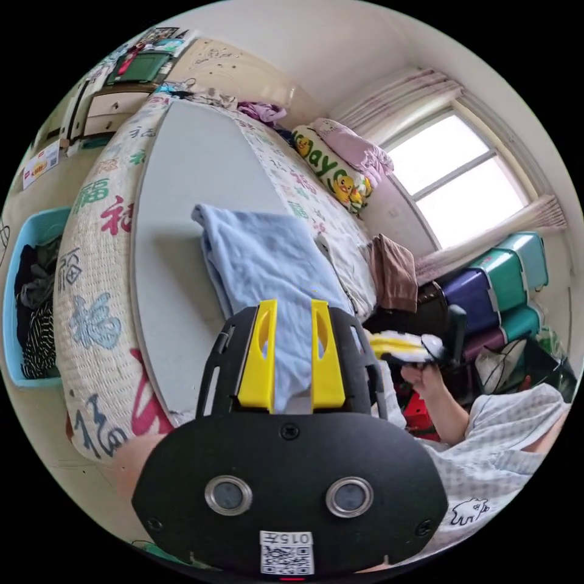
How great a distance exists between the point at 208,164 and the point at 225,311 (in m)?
0.483

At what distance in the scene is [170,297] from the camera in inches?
8.58

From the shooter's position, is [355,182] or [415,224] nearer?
[355,182]

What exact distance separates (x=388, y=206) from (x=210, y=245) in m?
1.863

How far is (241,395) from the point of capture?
0.062 m

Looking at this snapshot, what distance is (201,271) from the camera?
0.886ft

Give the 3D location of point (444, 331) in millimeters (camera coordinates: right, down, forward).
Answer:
(1001, 230, 852)

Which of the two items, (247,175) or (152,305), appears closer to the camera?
(152,305)

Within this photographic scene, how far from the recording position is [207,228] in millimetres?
249

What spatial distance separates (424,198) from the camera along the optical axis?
1357 mm

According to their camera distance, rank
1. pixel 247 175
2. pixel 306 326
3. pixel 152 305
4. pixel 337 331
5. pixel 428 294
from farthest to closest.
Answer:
pixel 428 294 → pixel 247 175 → pixel 306 326 → pixel 152 305 → pixel 337 331

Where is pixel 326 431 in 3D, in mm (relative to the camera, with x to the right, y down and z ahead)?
(11, 44, 45)

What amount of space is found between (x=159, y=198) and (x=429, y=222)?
2148mm

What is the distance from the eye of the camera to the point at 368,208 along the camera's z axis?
161.1 cm

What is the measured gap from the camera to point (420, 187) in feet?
4.462

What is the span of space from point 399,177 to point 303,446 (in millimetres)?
2394

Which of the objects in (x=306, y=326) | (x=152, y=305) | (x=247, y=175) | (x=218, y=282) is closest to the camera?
(x=152, y=305)

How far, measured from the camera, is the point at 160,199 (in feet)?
0.820

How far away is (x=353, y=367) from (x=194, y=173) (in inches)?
21.43

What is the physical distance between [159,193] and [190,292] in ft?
0.797

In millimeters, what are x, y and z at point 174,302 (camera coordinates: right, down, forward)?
(-179, 7, 220)

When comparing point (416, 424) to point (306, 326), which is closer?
point (306, 326)

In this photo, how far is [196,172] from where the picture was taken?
1.150 feet
